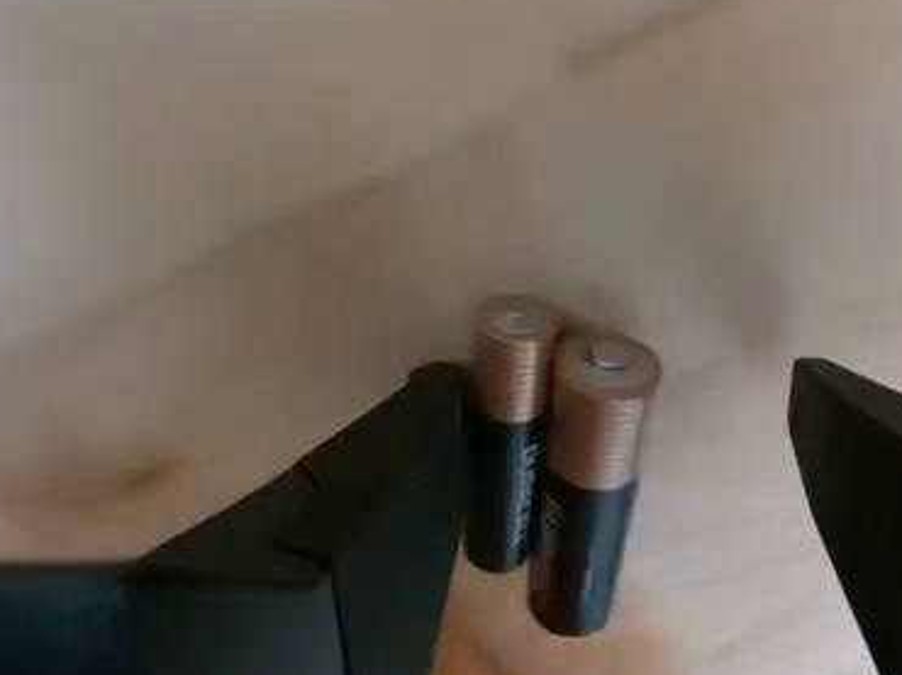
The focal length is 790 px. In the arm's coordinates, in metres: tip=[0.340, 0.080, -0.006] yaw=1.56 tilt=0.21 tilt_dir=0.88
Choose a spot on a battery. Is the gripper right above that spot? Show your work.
Battery: pixel (608, 366)
Going straight down, the gripper lands at: (625, 387)
Error right in the image ≈ -0.005 m
Error up in the image ≈ 0.010 m
Image right, in the arm's axes = (cos(yaw), sin(yaw)) = (cos(1.56), sin(1.56)) = (0.011, 1.000)
Image up, in the arm's axes = (-sin(yaw), cos(yaw)) = (-1.000, 0.011)
Move = error right × image right + error up × image up = -0.005 × (0.011, 1.000) + 0.010 × (-1.000, 0.011) = (-0.010, -0.005) m
New position = tip + move = (0.340, 0.080) + (-0.010, -0.005) = (0.330, 0.075) m
Length of the move = √((-0.010)² + (-0.005)²) = 0.011 m
Lined up (within 0.02 m)? 0.011 < 0.02, so yes
